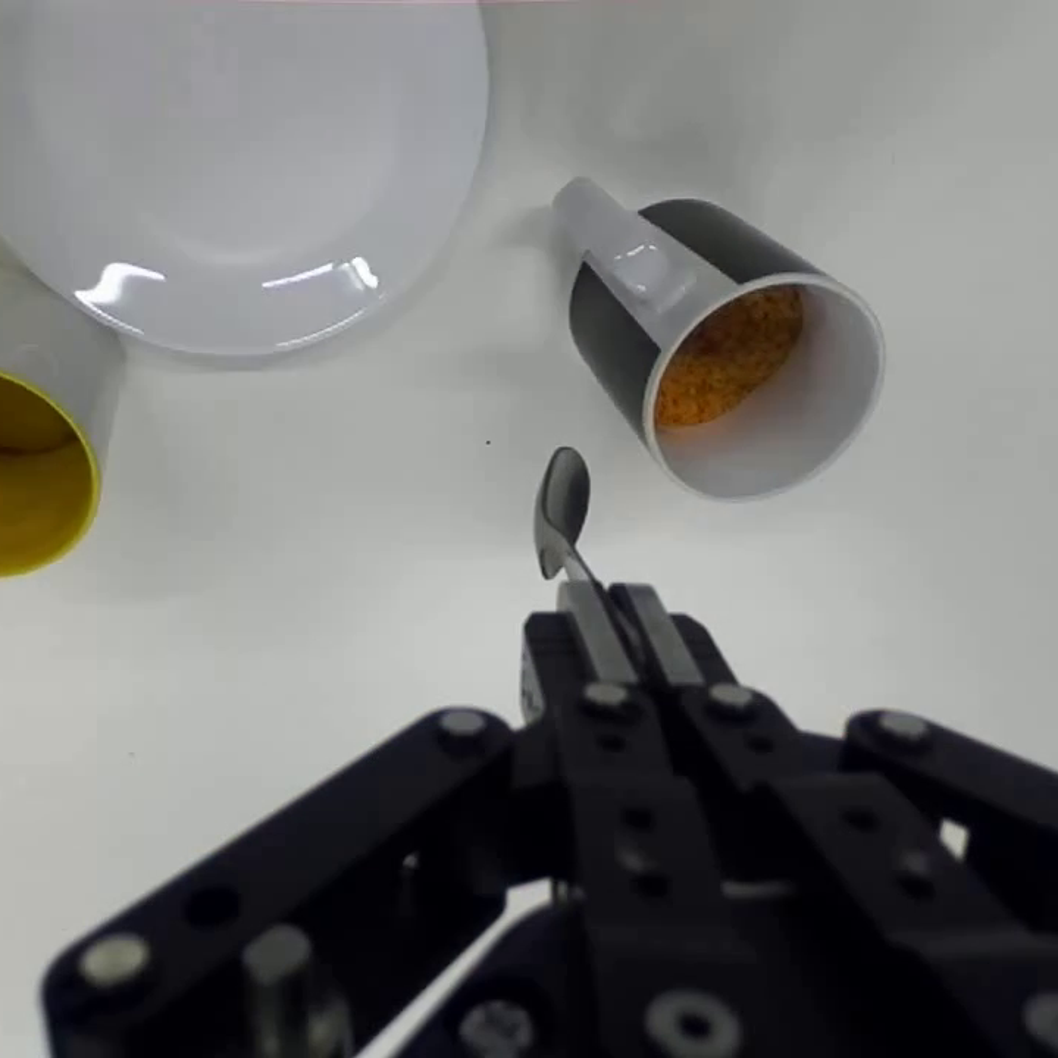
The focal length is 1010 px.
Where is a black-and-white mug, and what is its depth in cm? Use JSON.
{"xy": [678, 259], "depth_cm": 34.7}
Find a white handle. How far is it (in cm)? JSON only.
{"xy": [606, 229], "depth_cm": 35.9}
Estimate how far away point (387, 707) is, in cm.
54.7
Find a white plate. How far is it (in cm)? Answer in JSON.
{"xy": [213, 149], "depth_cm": 37.3}
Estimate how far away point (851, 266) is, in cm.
44.5
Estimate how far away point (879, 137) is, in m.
0.414
